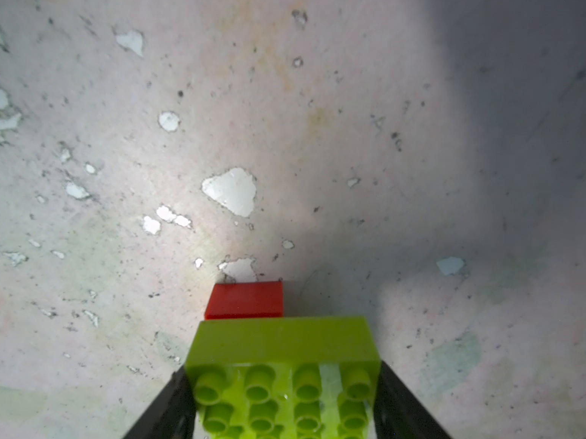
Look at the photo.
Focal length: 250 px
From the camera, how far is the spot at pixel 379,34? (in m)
0.085 m
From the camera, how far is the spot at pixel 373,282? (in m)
0.122 m
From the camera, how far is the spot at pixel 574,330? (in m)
0.141 m
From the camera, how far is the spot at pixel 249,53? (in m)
0.084 m
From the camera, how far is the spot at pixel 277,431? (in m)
0.091 m
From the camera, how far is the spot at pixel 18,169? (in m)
0.091 m
